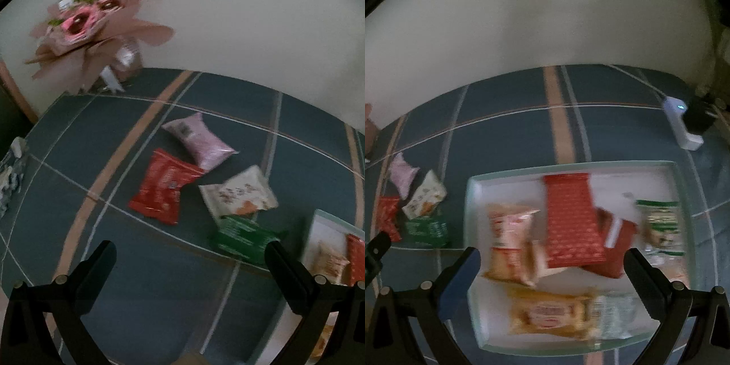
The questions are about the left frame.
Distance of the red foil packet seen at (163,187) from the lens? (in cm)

About 20.4 cm.

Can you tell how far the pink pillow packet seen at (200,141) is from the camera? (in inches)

About 9.2 in.

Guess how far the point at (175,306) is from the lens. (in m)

About 0.173 m.

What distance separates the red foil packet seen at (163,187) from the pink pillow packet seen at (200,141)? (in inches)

About 3.3 in.

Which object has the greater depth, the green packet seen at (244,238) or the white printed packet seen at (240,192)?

The white printed packet.

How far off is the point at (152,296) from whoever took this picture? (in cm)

About 18.1 cm.

